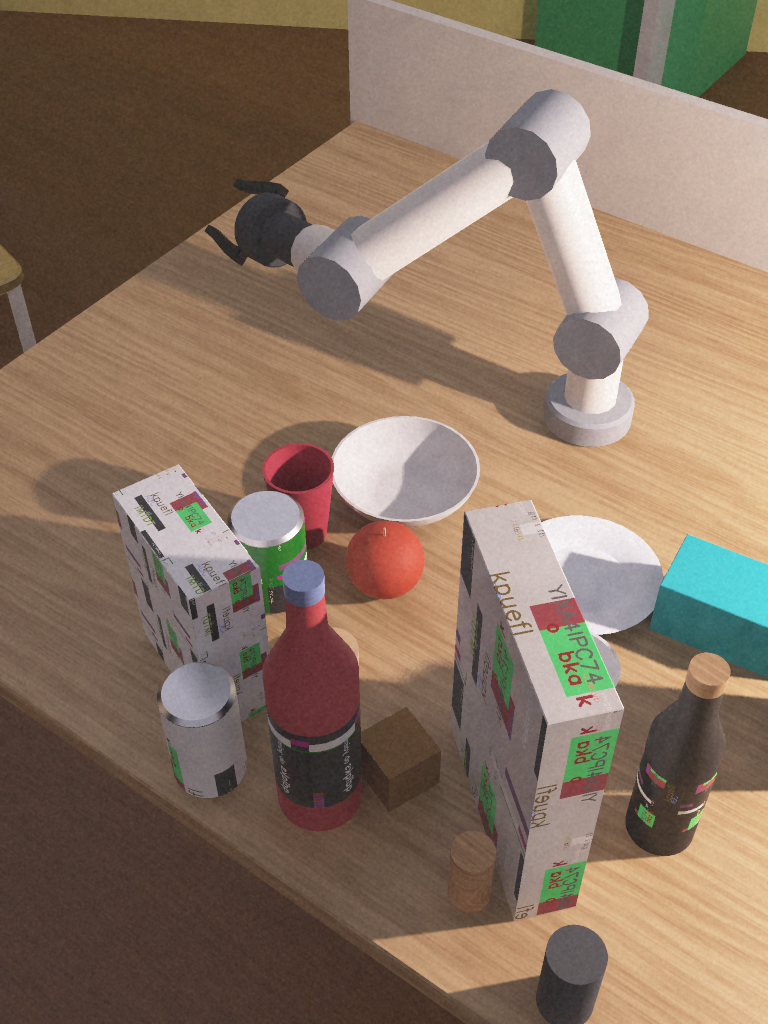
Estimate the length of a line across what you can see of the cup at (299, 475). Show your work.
Actual size ≈ 8.8 cm
Edge pixels: (281, 447), (328, 517)
Size in the image = √((328 − 281)² + (517 − 447)²) = 84 px
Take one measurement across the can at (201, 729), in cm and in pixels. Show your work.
Actual size ≈ 6.4 cm
Edge pixels: (165, 737), (240, 722)
Size in the image = √((240 − 165)² + (737 − 722)²) = 76 px
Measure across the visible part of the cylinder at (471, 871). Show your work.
Actual size ≈ 3.5 cm
Edge pixels: (449, 870), (493, 873)
Size in the image = √((493 − 449)² + (873 − 870)²) = 44 px
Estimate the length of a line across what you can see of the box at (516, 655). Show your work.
Actual size ≈ 29.8 cm
Edge pixels: (470, 511), (585, 866)
Size in the image = √((585 − 470)² + (866 − 511)²) = 373 px
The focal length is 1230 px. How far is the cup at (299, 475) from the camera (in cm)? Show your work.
Depth = focal length × actual size ÷ size in the image = 1230 × 8.8 ÷ 84 = 128.9 cm
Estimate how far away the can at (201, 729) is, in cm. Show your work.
Depth = focal length × actual size ÷ size in the image = 1230 × 6.4 ÷ 76 = 103.6 cm
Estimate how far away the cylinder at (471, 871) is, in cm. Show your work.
Depth = focal length × actual size ÷ size in the image = 1230 × 3.5 ÷ 44 = 97.8 cm
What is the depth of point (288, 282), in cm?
162.1
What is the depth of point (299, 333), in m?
1.55
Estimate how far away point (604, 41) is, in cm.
364.7
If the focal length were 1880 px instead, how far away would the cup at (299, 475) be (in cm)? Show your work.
Depth = focal length × actual size ÷ size in the image = 1880 × 8.8 ÷ 84 = 197.0 cm
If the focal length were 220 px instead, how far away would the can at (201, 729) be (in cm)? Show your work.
Depth = focal length × actual size ÷ size in the image = 220 × 6.4 ÷ 76 = 18.5 cm
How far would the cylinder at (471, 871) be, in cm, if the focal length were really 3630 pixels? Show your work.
Depth = focal length × actual size ÷ size in the image = 3630 × 3.5 ÷ 44 = 288.8 cm
